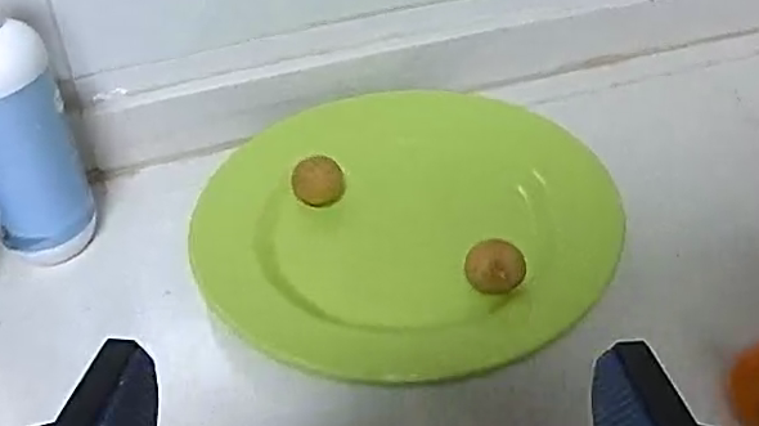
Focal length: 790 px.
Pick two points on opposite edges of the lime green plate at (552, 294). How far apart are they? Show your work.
True span ≈ 21.6 cm
Edges: (188, 240), (625, 240)
Span in the image = 625 - 188 = 437 px
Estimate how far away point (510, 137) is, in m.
0.45
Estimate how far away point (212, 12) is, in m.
0.46
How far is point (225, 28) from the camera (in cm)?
46.4
